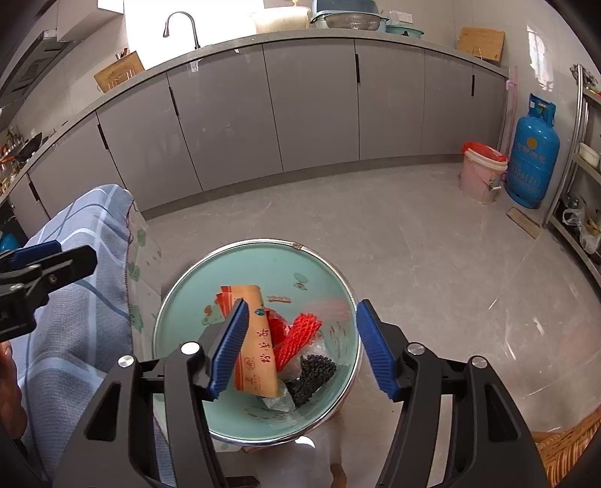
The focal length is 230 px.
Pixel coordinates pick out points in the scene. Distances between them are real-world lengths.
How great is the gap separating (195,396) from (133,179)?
1283mm

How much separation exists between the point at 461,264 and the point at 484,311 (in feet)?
0.664

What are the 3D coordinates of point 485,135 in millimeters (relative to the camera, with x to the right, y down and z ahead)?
(1296, -786, 1100)

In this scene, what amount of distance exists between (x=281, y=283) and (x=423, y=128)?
1.252 meters

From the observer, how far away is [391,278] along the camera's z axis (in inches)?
27.56

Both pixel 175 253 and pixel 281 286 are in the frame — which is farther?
pixel 175 253

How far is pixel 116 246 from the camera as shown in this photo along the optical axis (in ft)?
0.898

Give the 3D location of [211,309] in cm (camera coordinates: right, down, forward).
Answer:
(-12.5, 8.7, 29.8)

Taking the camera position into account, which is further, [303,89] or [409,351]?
[303,89]

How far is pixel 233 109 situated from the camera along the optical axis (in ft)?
2.800

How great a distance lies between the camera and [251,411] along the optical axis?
255mm

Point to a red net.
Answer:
(299, 338)

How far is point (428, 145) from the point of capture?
1131mm

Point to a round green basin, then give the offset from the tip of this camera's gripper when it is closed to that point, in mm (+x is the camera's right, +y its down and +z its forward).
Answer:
(312, 263), offset (11, -19, 120)

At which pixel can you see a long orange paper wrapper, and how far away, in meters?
(257, 357), 0.267 meters

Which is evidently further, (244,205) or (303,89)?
(244,205)

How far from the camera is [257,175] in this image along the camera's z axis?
1103mm

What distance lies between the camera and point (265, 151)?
102.6cm

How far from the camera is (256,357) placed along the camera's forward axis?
26.7 centimetres

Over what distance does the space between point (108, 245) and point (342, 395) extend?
352 mm
